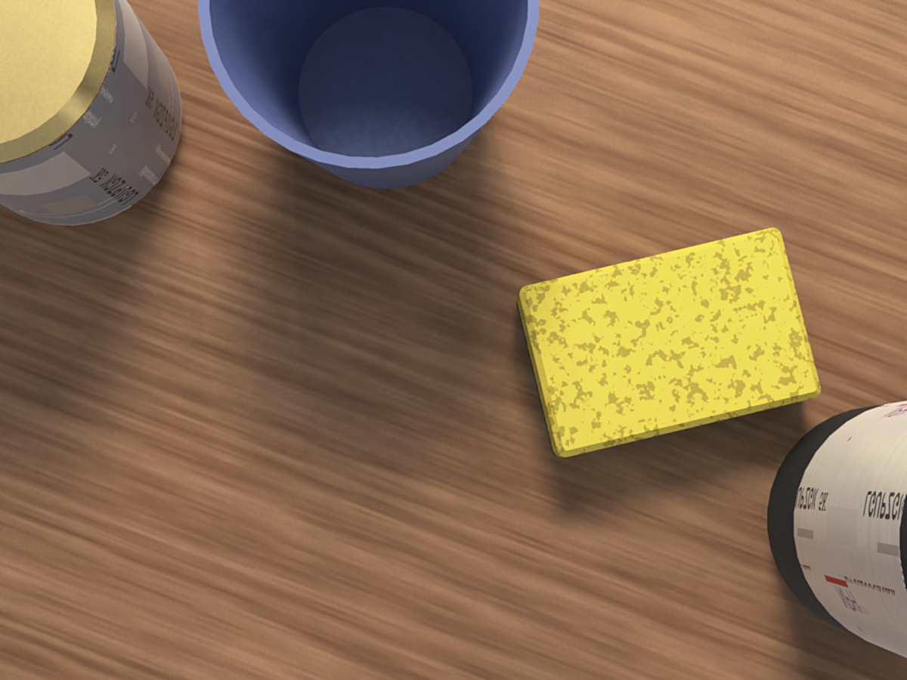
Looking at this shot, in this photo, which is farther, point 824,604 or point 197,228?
point 197,228

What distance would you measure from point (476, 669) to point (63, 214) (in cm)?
19.8

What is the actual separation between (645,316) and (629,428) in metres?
0.035

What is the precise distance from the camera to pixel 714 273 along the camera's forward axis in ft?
1.584

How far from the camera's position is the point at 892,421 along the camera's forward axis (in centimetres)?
41.2

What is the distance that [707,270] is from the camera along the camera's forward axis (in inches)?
19.01

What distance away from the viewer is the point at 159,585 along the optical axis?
503 millimetres

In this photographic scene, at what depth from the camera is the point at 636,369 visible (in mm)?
480

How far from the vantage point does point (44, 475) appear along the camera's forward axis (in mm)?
506

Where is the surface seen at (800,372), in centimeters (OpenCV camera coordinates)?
(10.8, 1.0, 48.0)

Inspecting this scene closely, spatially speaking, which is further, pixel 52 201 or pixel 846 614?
pixel 52 201

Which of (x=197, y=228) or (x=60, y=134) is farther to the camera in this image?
(x=197, y=228)

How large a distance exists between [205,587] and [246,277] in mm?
103

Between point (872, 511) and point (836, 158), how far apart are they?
172 mm

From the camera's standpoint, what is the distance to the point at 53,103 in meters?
0.404

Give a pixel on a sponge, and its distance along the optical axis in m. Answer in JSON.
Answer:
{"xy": [667, 342], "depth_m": 0.481}

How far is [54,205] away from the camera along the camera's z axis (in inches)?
18.53

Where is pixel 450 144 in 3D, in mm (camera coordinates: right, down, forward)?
(-1, -52, 408)
